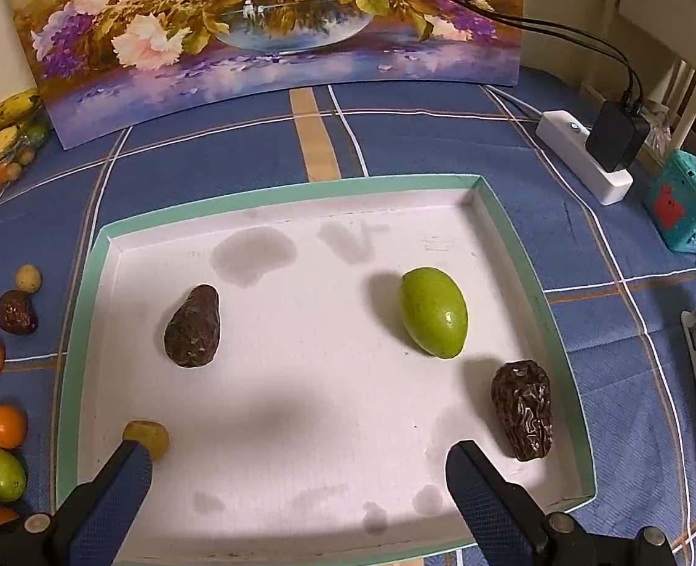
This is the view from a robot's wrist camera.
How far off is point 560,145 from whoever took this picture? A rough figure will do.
Approximately 33 cm.
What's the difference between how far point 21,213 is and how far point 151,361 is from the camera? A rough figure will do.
Approximately 9 cm.
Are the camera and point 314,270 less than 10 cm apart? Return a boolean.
False
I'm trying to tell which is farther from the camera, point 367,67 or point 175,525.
Point 367,67.
